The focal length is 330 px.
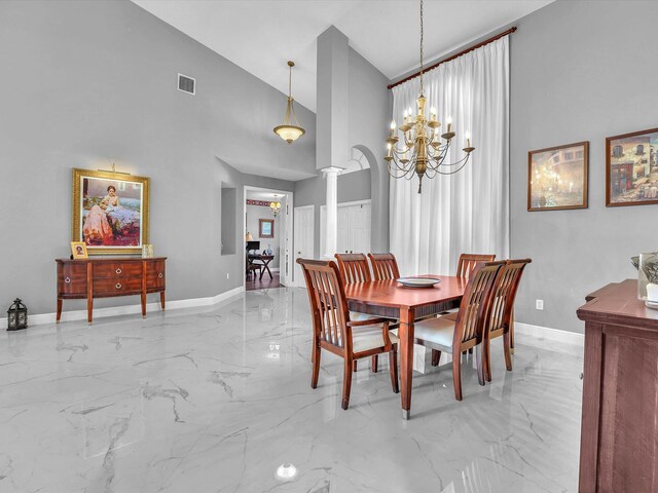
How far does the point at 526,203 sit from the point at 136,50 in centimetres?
558

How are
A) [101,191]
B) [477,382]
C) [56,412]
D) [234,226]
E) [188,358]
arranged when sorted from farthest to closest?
[234,226], [101,191], [188,358], [477,382], [56,412]

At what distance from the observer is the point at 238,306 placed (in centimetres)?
538

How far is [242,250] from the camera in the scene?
22.4 ft

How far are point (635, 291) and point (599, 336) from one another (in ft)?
2.18

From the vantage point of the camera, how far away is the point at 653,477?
93cm

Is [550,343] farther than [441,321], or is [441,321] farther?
[550,343]

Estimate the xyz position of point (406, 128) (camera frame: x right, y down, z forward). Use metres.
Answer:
(0.67, -1.01, 2.80)

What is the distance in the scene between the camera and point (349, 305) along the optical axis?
221 centimetres

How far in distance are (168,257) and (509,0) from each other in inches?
217

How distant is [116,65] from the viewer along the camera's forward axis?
4430mm

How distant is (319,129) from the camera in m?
4.63

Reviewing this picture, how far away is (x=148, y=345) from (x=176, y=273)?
1.93 meters

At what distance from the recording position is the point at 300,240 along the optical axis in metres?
7.71

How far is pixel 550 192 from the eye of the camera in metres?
3.69

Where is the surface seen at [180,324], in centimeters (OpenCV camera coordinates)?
(-189, 99, 416)

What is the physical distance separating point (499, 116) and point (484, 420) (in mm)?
3602

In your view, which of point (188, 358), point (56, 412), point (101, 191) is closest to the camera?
point (56, 412)

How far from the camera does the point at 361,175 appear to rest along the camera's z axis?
638cm

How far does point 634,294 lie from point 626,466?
0.70 m

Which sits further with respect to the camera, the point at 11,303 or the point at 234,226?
the point at 234,226

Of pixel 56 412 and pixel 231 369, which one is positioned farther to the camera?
pixel 231 369

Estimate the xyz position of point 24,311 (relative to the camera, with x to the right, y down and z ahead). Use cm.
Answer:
(-353, 76, 378)
